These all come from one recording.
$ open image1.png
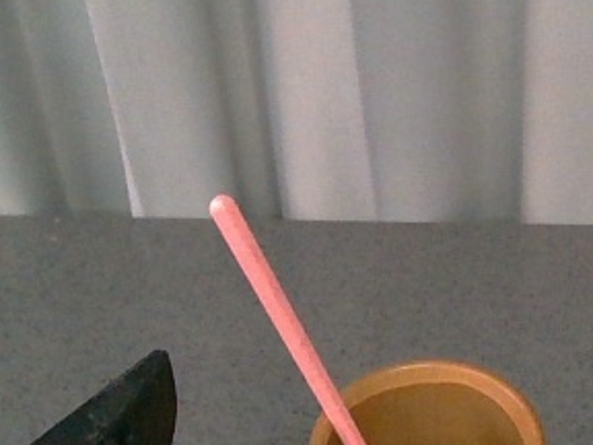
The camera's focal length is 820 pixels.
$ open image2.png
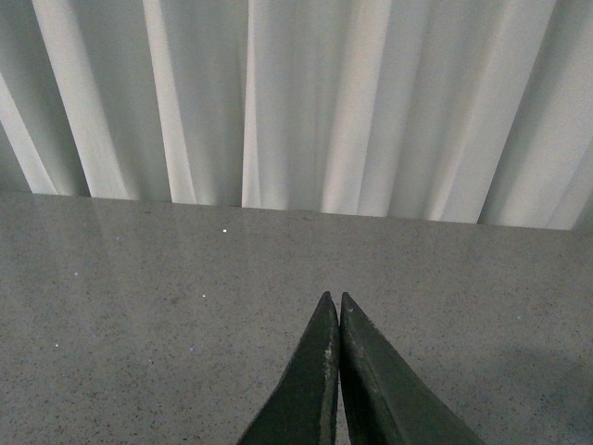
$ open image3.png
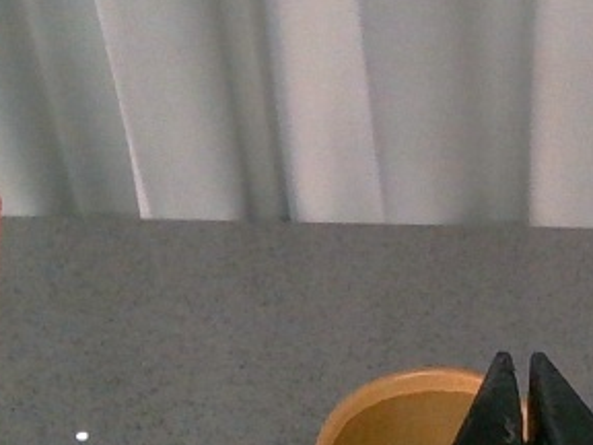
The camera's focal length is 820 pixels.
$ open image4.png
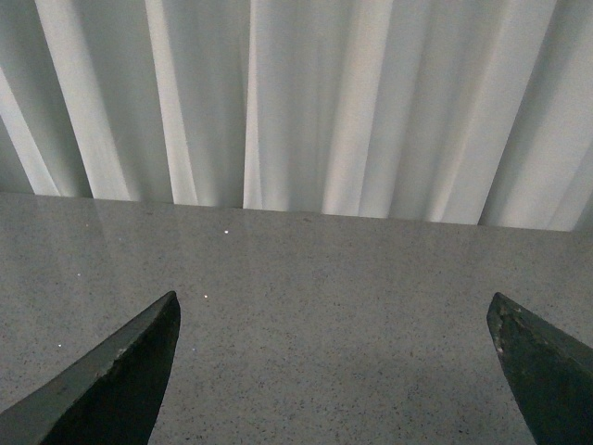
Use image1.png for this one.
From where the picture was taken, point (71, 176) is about 74.4 centimetres away.
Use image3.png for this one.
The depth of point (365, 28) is 54.9 centimetres.
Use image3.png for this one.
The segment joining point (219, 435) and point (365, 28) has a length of 27.5 centimetres.
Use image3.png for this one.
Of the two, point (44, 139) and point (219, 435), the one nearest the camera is point (219, 435).
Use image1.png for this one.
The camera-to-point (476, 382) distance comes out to 29.7 centimetres.
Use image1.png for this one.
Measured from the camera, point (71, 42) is 67.0 centimetres away.
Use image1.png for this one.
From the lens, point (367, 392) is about 30.2 centimetres away.
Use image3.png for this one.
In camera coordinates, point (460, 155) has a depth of 62.2 centimetres.
